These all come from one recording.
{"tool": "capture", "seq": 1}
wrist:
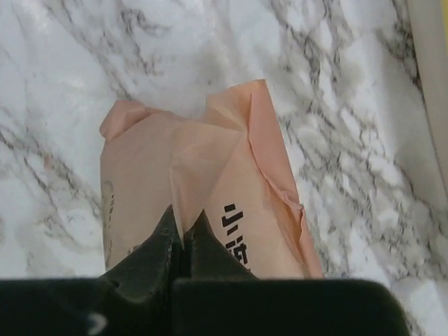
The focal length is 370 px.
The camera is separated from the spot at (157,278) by 77mm.
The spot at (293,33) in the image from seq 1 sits 273mm from the camera.
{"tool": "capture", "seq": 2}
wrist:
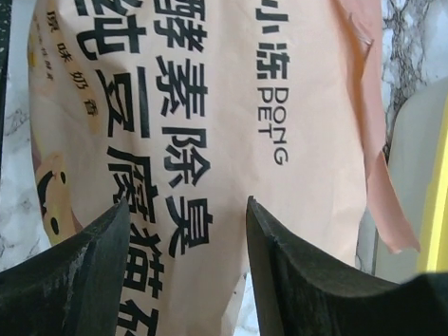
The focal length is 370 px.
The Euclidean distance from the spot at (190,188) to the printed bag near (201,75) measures 44mm.
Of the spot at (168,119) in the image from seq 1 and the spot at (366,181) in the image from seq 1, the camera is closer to the spot at (168,119) in the image from seq 1.
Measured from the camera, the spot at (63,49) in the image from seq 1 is 264mm away.
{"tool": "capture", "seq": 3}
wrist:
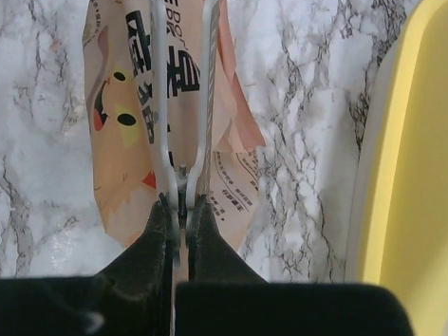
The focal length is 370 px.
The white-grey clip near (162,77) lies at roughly 136mm from the camera.
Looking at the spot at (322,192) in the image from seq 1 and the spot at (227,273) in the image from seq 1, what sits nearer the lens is the spot at (227,273) in the image from seq 1.
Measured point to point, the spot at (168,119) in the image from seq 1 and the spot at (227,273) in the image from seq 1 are 171mm apart.
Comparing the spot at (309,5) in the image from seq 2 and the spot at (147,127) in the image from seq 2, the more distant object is the spot at (309,5) in the image from seq 2.
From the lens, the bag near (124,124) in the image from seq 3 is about 215mm away.
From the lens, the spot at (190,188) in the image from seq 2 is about 145mm away.
